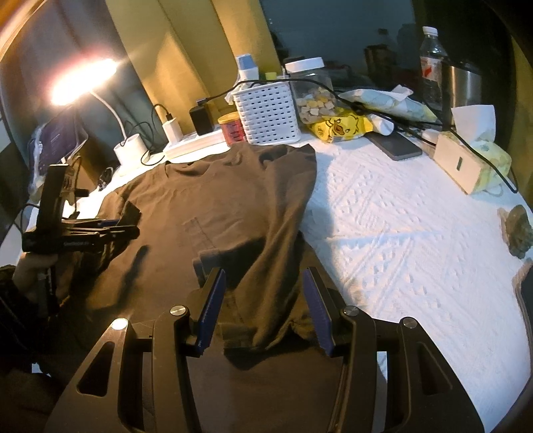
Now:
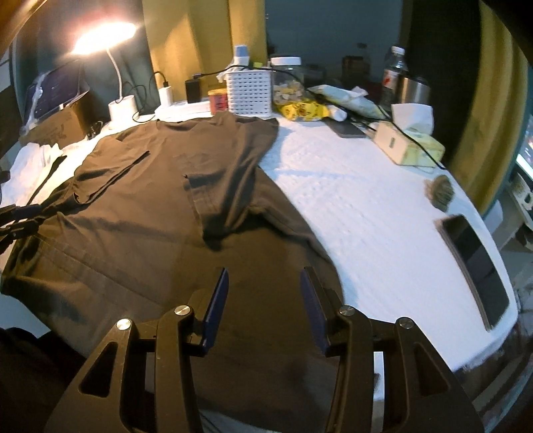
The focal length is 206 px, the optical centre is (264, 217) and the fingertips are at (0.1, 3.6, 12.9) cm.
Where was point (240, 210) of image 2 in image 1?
[278, 324]
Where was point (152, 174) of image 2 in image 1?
[161, 250]
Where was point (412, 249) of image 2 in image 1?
[489, 338]
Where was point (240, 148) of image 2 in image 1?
[269, 201]
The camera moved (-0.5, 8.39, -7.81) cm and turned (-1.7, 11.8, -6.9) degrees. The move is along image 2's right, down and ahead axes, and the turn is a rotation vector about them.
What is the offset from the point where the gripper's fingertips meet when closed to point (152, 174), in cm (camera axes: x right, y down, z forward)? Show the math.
In image 1: (161, 250)
Lens distortion: too large to triangulate
Depth by eye ≈ 27.5 cm
Right of the camera ≈ -17.0 cm
Down from the camera ≈ -6.5 cm
From the fingertips = (right, down, depth) - fingertips = (-17.0, -6.5, 27.5) - (0.1, 3.6, 12.9) = (-17.1, -10.1, 14.6) cm
Would the fingertips close on that exact spot? no
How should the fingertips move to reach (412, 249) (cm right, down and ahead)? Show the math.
In image 1: (489, 338)
Lens distortion: too large to triangulate
Depth by eye ≈ 17.9 cm
Right of the camera ≈ 16.1 cm
Down from the camera ≈ 3.6 cm
From the fingertips = (right, down, depth) - fingertips = (16.1, 3.6, 17.9) - (0.1, 3.6, 12.9) = (16.0, 0.0, 5.0) cm
Would the fingertips close on that exact spot? no
